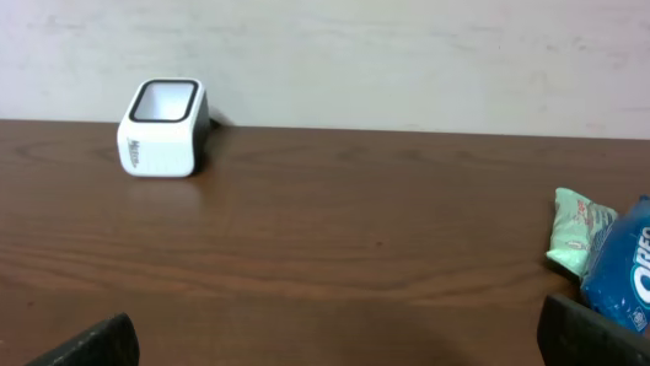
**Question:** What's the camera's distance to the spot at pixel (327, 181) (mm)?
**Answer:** 481 millimetres

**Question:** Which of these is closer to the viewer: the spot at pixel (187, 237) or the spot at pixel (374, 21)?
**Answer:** The spot at pixel (187, 237)

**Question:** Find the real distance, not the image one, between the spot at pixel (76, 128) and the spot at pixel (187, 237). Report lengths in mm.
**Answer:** 357 millimetres

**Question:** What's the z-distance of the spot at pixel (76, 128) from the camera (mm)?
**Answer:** 606 millimetres

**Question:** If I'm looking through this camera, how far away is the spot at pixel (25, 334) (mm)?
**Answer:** 286 millimetres

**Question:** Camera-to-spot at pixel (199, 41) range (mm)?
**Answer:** 553 millimetres

